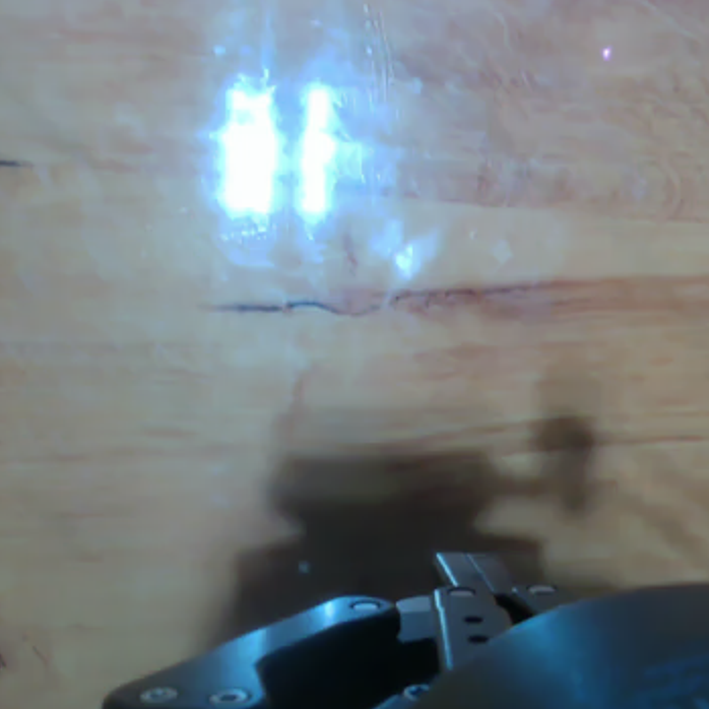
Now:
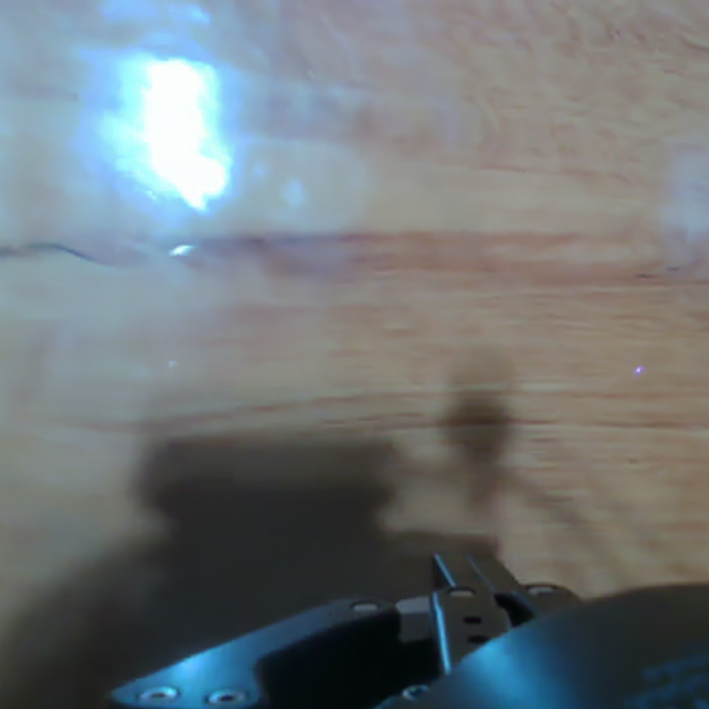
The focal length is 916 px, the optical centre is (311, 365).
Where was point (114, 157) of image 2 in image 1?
[355, 229]
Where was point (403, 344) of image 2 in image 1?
[599, 374]
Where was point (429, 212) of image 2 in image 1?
[620, 260]
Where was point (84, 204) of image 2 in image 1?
[331, 267]
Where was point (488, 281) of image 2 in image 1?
[674, 318]
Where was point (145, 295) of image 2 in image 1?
[381, 340]
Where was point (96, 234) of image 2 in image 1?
[341, 292]
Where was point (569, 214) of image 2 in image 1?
out of view
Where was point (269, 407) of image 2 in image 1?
[484, 430]
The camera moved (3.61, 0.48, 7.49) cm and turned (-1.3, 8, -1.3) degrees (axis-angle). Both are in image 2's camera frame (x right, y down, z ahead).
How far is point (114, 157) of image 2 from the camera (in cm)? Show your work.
In image 1: (355, 229)
Lens distortion: small
Without the rotation = (355, 229) rotated by (1.3, -8, 1.3) degrees = (230, 207)
Parallax in x = 230 − 114 = 116 px
Pixels from centre = 230 − 311 = -81 px
Depth = (focal length × move right − pixels from centre × move ahead) / parallax = (916 × 3.61 − (-81) × 7.49) / 116 = (3306.76 − (-606.69)) / 116 = 3913.45 / 116 = 33.7 cm
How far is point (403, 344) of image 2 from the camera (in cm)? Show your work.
In image 1: (599, 374)
Lens distortion: small
Without the rotation = (599, 374) rotated by (1.3, -8, 1.3) degrees = (463, 358)
Parallax in x = 463 − 403 = 60 px
Pixels from centre = 463 − 311 = 152 px
Depth = (focal length × move right − pixels from centre × move ahead) / parallax = (916 × 3.61 − 152 × 7.49) / 60 = (3306.76 − 1138.48) / 60 = 2168.28 / 60 = 36.1 cm
